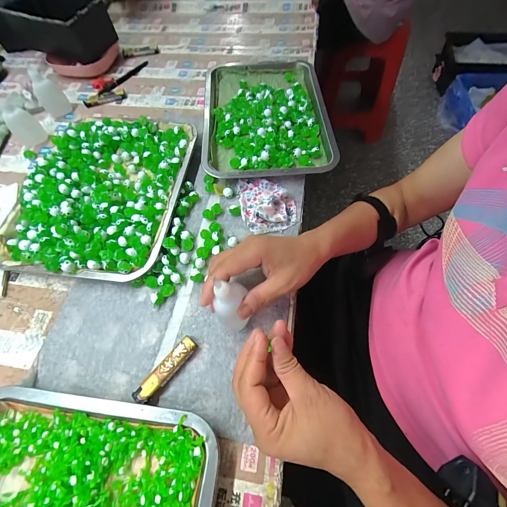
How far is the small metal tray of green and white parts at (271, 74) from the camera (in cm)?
46.3
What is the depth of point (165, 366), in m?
0.286
